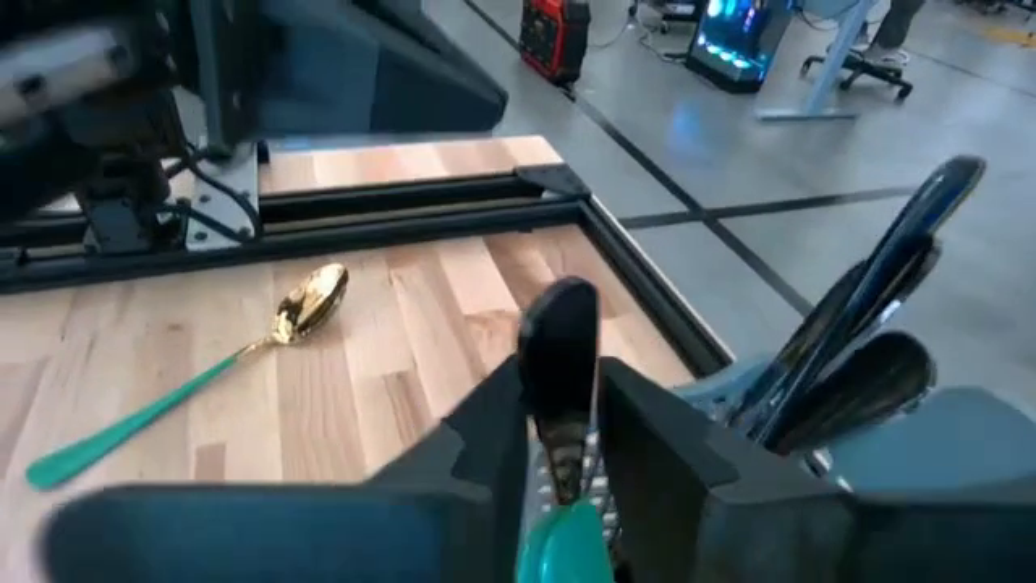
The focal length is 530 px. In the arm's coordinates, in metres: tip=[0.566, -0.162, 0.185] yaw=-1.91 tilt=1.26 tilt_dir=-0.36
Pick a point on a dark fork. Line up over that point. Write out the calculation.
Dark fork: pixel (560, 350)
Going straight down, the gripper lands at: (565, 378)
Gap right in the picture ~ -0.004 m
Gap up in the picture ~ -0.008 m, after correcting for the viewing angle (in raw pixels, the point is above the landing spot)
Picture right, in the arm's axes = (cos(yaw), sin(yaw)) = (cos(-1.91), sin(-1.91)) = (-0.333, -0.943)
Picture up, in the arm's axes = (-sin(yaw), cos(yaw)) = (0.943, -0.333)
Move = gap right * picture right + gap up * picture up = -0.004 * (-0.333, -0.943) + (-0.008) * (0.943, -0.333) = (-0.006, 0.006) m
New position = tip + move = (0.566, -0.162) + (-0.006, 0.006) = (0.560, -0.156) m
Distance to move = sqrt((-0.006)**2 + 0.006**2) = 0.008 m
Lined up to begin with (within 0.02 m)? 0.008 < 0.02, so yes
